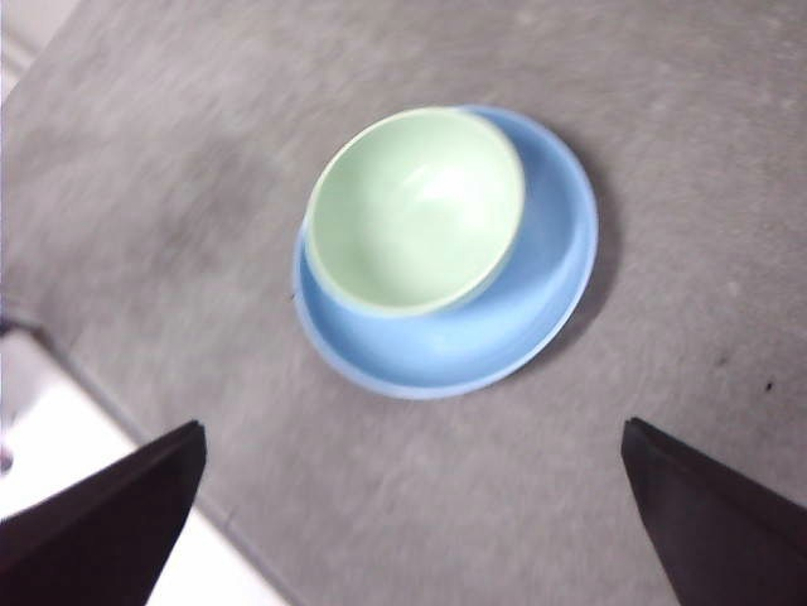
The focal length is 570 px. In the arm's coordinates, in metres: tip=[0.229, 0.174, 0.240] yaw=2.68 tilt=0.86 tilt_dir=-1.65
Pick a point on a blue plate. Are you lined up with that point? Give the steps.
Blue plate: pixel (449, 352)
Going straight down, the gripper lands at: (572, 507)
Gap right in the picture ≈ -0.062 m
Gap up in the picture ≈ 0.090 m
Picture right, in the arm's axes = (cos(yaw), sin(yaw)) = (cos(2.68), sin(2.68)) = (-0.895, 0.445)
Picture up, in the arm's axes = (-sin(yaw), cos(yaw)) = (-0.445, -0.895)
Move = gap right * picture right + gap up * picture up = -0.062 * (-0.895, 0.445) + 0.090 * (-0.445, -0.895) = (0.015, -0.108) m
Target = tip + move = (0.229, 0.174) + (0.015, -0.108) = (0.244, 0.066) m
Length of the move = sqrt(0.015^2 + (-0.108)^2) = 0.109 m
Lined up (within 0.02 m)? 0.109 >= 0.02, so no
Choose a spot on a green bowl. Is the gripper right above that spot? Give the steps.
Green bowl: pixel (416, 207)
Going straight down, the gripper lands at: (572, 507)
Gap right in the picture ≈ -0.081 m
Gap up in the picture ≈ 0.192 m
Picture right, in the arm's axes = (cos(yaw), sin(yaw)) = (cos(2.68), sin(2.68)) = (-0.895, 0.445)
Picture up, in the arm's axes = (-sin(yaw), cos(yaw)) = (-0.445, -0.895)
Move = gap right * picture right + gap up * picture up = -0.081 * (-0.895, 0.445) + 0.192 * (-0.445, -0.895) = (-0.013, -0.208) m
Target = tip + move = (0.229, 0.174) + (-0.013, -0.208) = (0.216, -0.034) m
Length of the move = sqrt((-0.013)^2 + (-0.208)^2) = 0.208 m
Lined up (within 0.02 m)? 0.208 >= 0.02, so no
